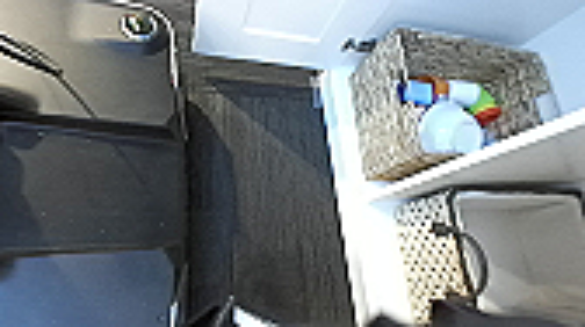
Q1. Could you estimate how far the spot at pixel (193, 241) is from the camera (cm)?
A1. 71.8 centimetres

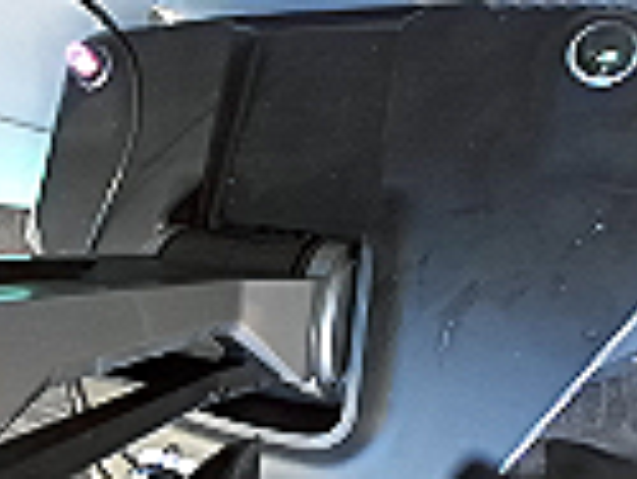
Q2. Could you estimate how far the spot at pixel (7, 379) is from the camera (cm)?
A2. 14.1 centimetres

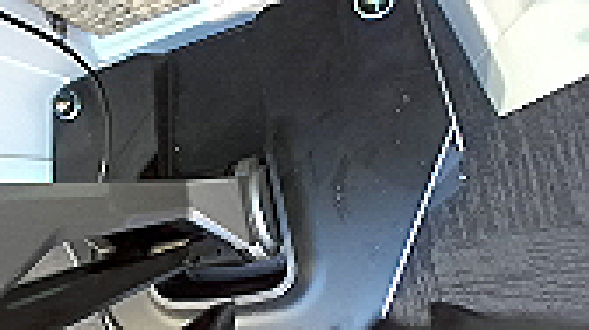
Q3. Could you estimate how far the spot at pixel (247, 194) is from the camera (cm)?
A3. 34.5 centimetres

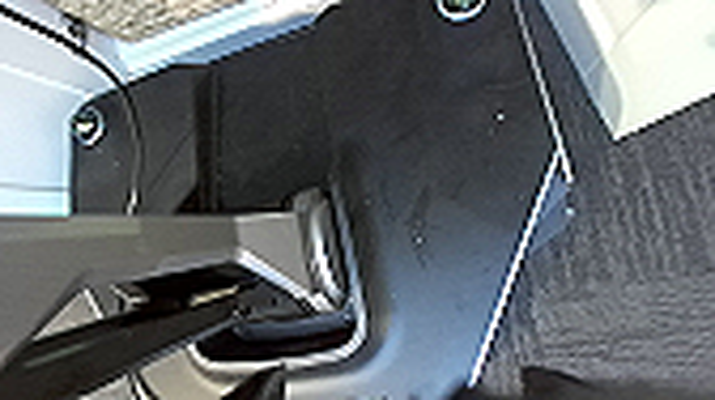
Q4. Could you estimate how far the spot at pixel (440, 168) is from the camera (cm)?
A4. 41.4 centimetres

